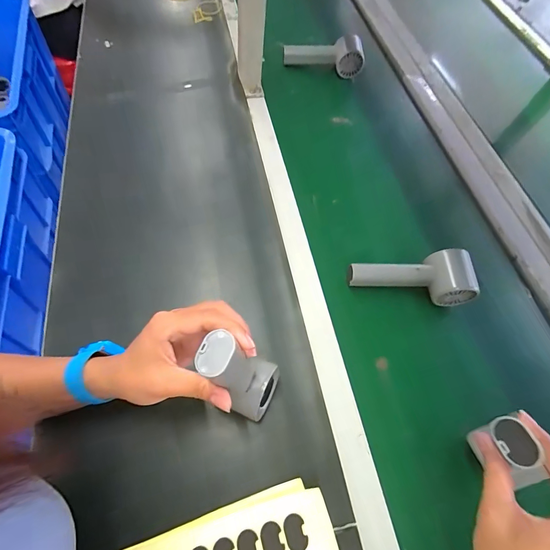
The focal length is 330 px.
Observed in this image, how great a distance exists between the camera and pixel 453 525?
339 mm

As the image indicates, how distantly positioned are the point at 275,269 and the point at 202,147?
256 millimetres

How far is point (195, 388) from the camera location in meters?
0.252

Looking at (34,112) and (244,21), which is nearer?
(244,21)

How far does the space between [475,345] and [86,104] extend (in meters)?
0.734

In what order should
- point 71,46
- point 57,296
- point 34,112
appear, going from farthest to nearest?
point 71,46
point 34,112
point 57,296

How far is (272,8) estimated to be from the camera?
3.735ft

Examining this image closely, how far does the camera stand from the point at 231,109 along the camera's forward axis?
584 mm

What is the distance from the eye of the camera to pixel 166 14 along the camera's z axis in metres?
0.796

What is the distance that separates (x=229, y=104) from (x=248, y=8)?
14.1 centimetres

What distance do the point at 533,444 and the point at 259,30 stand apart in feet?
2.140

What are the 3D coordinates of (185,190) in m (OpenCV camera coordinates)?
(-0.139, -0.133, 0.518)

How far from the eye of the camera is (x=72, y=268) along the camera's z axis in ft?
1.542

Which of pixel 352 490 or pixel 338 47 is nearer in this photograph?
pixel 352 490

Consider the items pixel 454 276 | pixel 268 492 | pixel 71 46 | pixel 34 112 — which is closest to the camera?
pixel 268 492

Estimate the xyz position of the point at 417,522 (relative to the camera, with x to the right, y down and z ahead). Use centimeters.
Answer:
(15.2, 26.5, 35.5)

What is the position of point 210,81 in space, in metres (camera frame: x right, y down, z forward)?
(-0.124, -0.370, 0.636)

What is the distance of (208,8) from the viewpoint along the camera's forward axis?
2.455 feet

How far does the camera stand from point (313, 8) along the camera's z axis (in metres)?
1.140

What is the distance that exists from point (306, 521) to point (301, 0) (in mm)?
1428

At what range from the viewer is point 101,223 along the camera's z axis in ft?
1.636

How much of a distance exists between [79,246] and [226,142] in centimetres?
27.4
